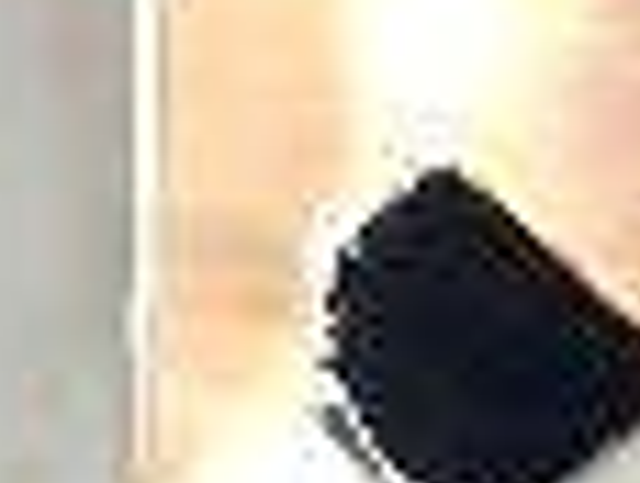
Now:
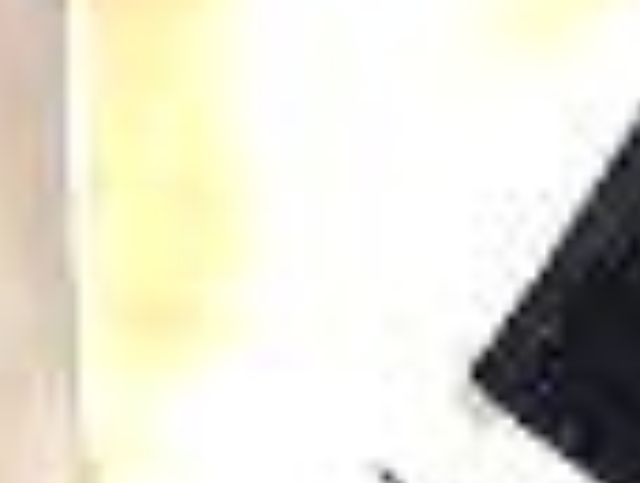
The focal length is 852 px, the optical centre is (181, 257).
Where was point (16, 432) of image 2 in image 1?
[56, 434]
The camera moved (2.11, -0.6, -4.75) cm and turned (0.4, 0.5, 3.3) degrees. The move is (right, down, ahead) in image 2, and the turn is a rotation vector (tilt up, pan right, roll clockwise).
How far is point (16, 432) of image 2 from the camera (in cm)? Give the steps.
Same point in image 1: (56, 434)
Lens distortion: small
Corrected for the turn = (56, 434) rotated by (-0.4, -0.5, -3.3) degrees = (59, 448)
Disparity in x = 59 - 16 = 43 px
Pixels from centre = 59 - 181 = -122 px
Depth = (focal length * move right - pixels from centre * move ahead) / disparity = (852 * 2.11 - (-122) * (-4.75)) / 43 = (1797.72 - 579.5) / 43 = 1218.22 / 43 = 28.3 cm
